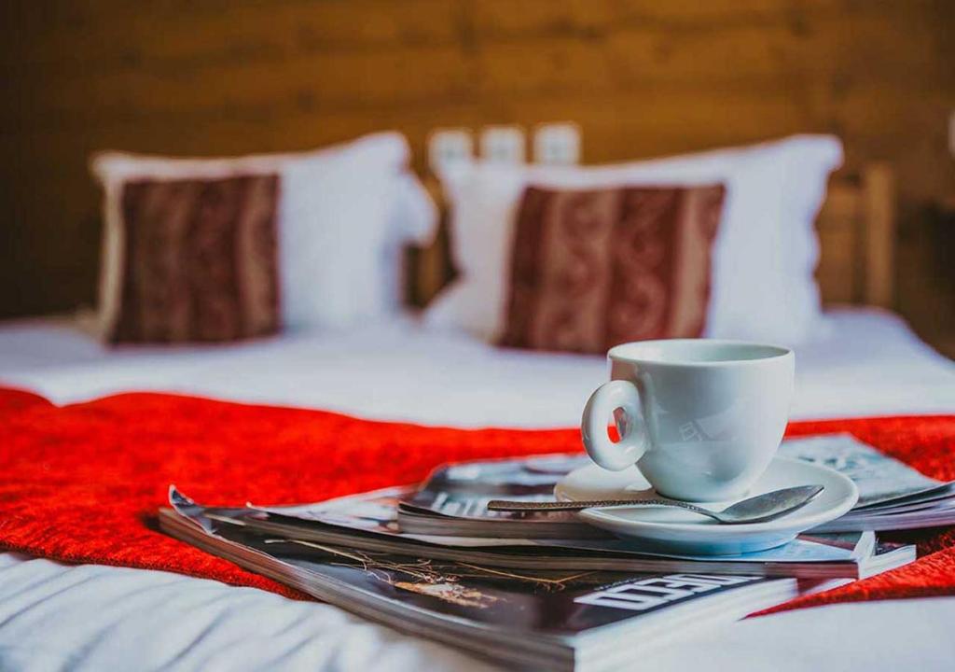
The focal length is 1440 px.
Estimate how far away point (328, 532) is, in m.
0.664
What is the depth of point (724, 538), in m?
0.596
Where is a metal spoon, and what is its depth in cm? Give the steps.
Pixel: (727, 514)
Edge pixels: (487, 506), (823, 488)
Span in the image = √((823 − 487)² + (506 − 488)²) = 336 px
Real span ≈ 14.5 cm
Distance = focal length × real span ÷ span in the image = 1440 × 14.5 ÷ 336 = 62.1 cm
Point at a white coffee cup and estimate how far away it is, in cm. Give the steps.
Pixel: (691, 413)
Edge pixels: (581, 427), (789, 403)
Span in the image = √((789 − 581)² + (427 − 403)²) = 209 px
Real span ≈ 9.5 cm
Distance = focal length × real span ÷ span in the image = 1440 × 9.5 ÷ 209 = 65.5 cm
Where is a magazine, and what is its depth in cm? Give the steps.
Pixel: (583, 555)
Edge pixels: (175, 492), (909, 561)
Span in the image = √((909 − 175)² + (561 − 492)²) = 737 px
Real span ≈ 32.4 cm
Distance = focal length × real span ÷ span in the image = 1440 × 32.4 ÷ 737 = 63.3 cm
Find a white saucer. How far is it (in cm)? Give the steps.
Pixel: (700, 525)
Edge pixels: (560, 500), (854, 503)
Span in the image = √((854 − 560)² + (503 − 500)²) = 294 px
Real span ≈ 12.8 cm
Distance = focal length × real span ÷ span in the image = 1440 × 12.8 ÷ 294 = 62.7 cm
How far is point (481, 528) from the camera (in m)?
0.648
